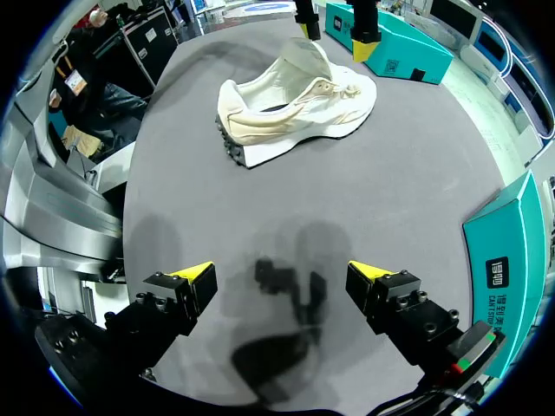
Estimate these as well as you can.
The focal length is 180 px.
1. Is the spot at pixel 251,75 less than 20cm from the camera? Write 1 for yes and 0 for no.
0
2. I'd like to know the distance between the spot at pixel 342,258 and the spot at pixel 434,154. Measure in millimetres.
Close to 281mm.
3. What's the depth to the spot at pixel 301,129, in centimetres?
About 24.3cm.
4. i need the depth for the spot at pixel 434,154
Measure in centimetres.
It's roughly 26.2cm from the lens.
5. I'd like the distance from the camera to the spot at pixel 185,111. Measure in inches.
I'd say 13.2in.
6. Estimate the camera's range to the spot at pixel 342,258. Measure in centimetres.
21.8cm or so.
